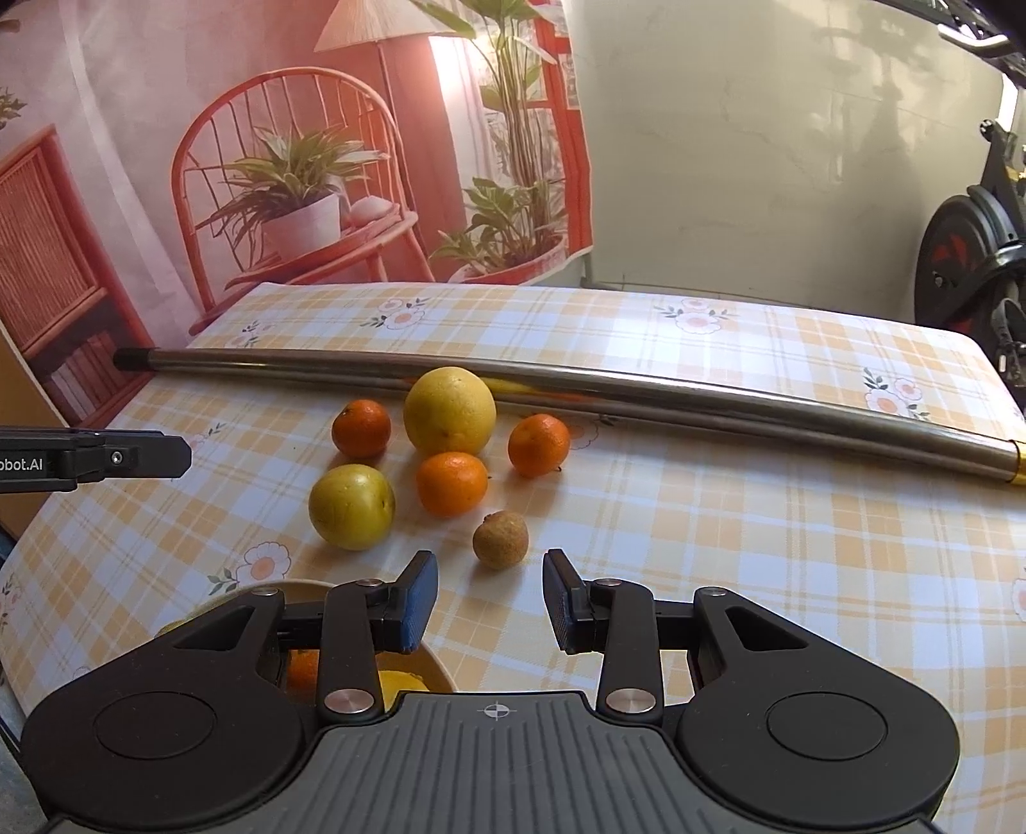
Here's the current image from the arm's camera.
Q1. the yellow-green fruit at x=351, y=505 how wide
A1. Approximately 1.8 inches

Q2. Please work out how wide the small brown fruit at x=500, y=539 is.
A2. Approximately 1.1 inches

